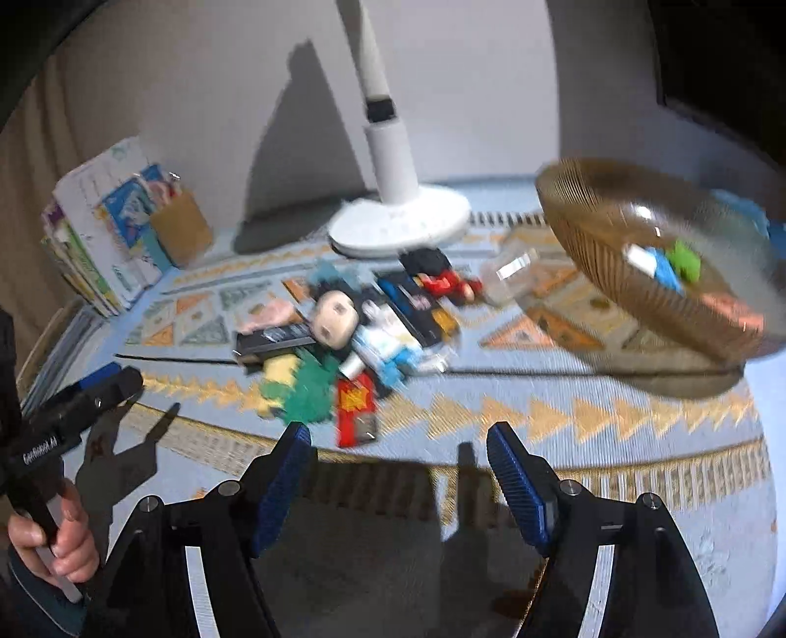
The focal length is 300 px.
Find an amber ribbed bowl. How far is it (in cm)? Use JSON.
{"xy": [599, 204], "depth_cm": 23.2}
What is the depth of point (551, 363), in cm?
16.6
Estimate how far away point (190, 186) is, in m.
0.41
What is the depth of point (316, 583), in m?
0.11
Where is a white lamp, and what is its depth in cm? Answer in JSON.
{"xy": [410, 213], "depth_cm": 29.7}
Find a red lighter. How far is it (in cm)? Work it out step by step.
Pixel: (356, 406)
Edge pixels: (337, 409), (375, 409)
Apparent size = 375 − 337 = 38 px
Actual size ≈ 2.1 cm
Distance from the camera = focal length × actual size / apparent size = 300 × 2.1 / 38 = 16.6 cm
